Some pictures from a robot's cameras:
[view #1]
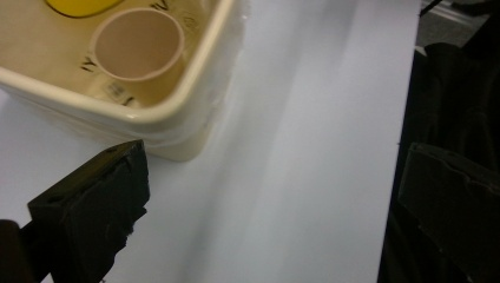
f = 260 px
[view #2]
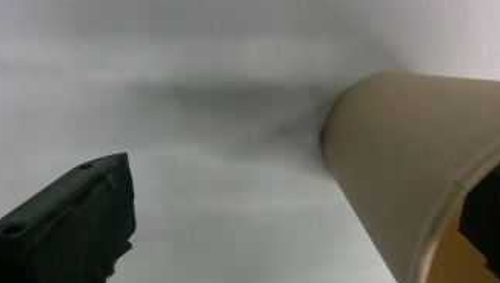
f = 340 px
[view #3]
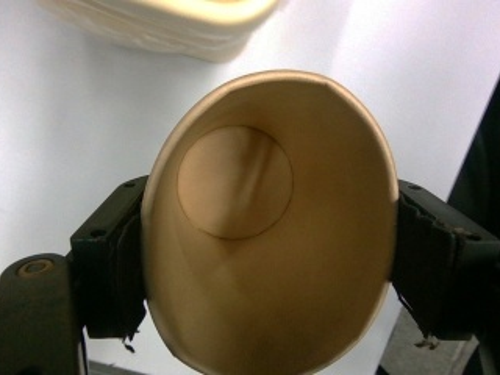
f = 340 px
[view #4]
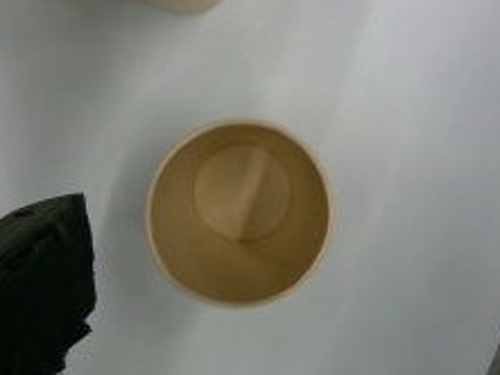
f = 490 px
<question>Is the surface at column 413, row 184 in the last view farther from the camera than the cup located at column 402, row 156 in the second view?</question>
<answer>yes</answer>
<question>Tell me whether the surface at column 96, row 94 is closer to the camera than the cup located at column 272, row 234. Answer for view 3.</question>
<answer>no</answer>
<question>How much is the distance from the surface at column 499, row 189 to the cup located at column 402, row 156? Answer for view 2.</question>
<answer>0.02 meters</answer>
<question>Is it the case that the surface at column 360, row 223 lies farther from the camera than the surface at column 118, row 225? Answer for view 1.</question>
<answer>yes</answer>
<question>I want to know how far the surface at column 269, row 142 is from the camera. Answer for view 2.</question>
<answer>0.13 meters</answer>
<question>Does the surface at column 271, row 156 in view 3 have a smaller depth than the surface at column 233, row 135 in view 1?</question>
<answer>yes</answer>
